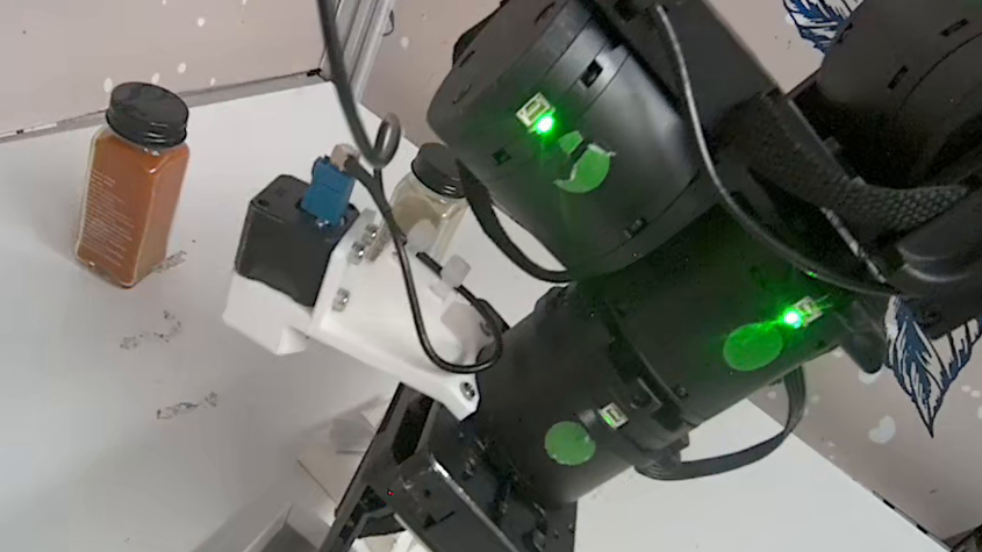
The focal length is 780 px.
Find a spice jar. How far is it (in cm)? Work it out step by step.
Location: (136, 167)
Opposite edges: (110, 280), (156, 85)
Size in the image = √((156 − 110)² + (280 − 85)²) = 200 px
Real size ≈ 11.1 cm
Distance = focal length × real size ÷ size in the image = 780 × 11.1 ÷ 200 = 43.3 cm
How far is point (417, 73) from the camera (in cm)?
83.1
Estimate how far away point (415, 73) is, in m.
0.831
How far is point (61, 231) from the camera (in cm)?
48.9
